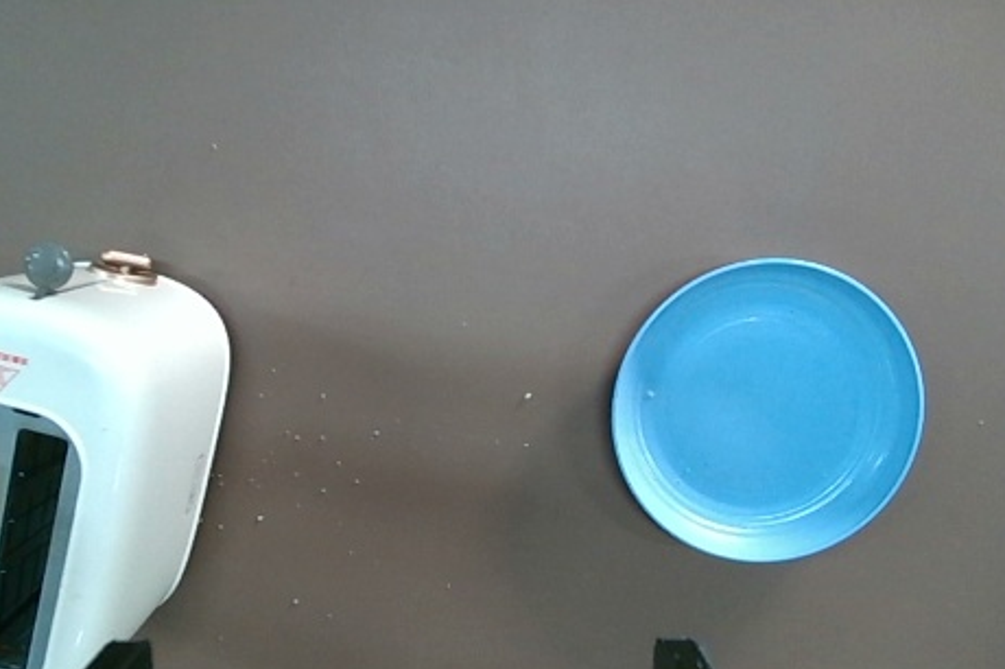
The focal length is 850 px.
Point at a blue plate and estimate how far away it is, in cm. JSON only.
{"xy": [770, 383], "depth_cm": 55.5}
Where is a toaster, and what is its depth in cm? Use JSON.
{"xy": [86, 366], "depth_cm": 39.1}
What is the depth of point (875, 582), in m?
0.580
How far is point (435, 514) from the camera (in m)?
0.572
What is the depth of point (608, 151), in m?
0.540
